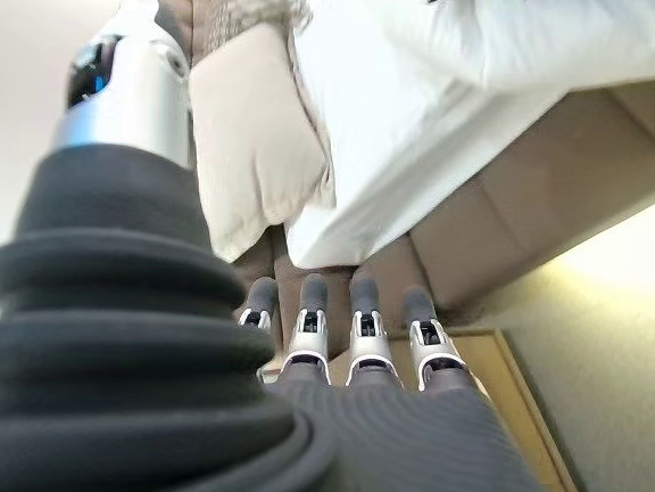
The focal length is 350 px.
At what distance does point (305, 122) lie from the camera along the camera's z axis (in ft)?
2.52

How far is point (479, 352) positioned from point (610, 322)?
0.661 feet

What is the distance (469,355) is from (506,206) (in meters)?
0.28

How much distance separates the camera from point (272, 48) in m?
0.92

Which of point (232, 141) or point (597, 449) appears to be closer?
point (597, 449)

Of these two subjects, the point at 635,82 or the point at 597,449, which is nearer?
the point at 635,82

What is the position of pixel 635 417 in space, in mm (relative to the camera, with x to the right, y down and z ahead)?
(456, 253, 570)

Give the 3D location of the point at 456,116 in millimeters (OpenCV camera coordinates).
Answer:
(181, -182, 499)

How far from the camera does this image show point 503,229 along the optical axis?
556 millimetres

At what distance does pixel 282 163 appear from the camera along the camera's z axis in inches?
29.66

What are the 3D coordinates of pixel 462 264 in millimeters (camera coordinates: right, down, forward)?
(227, 30, 612)

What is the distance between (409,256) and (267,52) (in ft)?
2.16

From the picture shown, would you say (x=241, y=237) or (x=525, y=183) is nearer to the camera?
(x=525, y=183)

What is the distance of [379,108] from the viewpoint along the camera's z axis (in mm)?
566

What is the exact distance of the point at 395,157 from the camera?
1.809ft

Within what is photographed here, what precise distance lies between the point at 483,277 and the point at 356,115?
344 mm

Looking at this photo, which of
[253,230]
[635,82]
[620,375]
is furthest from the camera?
[253,230]

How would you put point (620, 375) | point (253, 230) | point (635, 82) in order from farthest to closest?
point (253, 230)
point (620, 375)
point (635, 82)

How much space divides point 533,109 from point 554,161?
0.246ft

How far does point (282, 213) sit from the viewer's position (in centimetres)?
77.5

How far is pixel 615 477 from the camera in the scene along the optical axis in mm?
579

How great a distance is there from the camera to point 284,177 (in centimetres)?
74.8

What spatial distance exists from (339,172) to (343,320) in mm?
368
